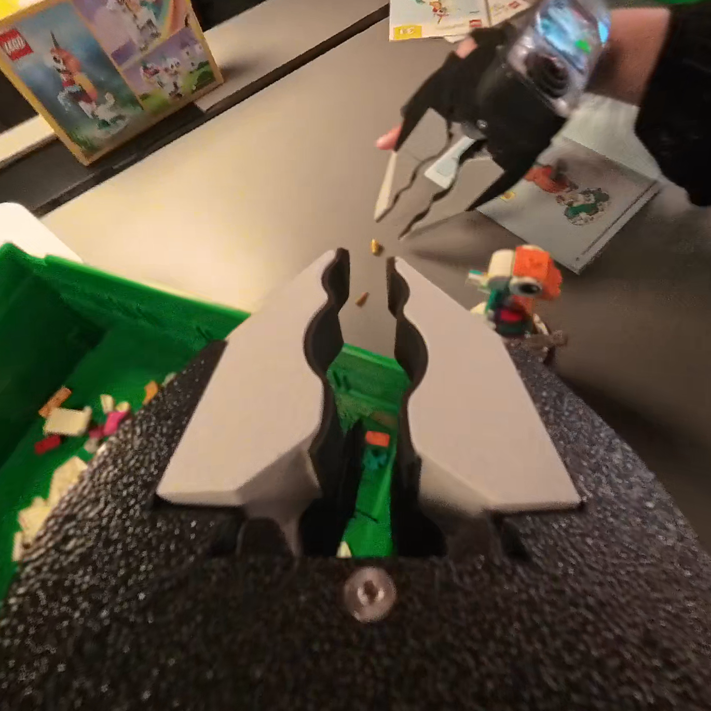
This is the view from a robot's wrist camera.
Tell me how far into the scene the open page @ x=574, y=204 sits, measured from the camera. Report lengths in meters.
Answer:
About 0.358 meters
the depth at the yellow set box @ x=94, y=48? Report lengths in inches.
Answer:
About 14.7 inches
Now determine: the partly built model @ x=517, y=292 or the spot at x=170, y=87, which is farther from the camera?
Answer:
The spot at x=170, y=87
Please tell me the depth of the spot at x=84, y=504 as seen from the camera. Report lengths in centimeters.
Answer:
About 6.7 centimeters
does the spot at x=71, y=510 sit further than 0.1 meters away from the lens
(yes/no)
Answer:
No
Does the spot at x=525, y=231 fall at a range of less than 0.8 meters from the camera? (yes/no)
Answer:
Yes
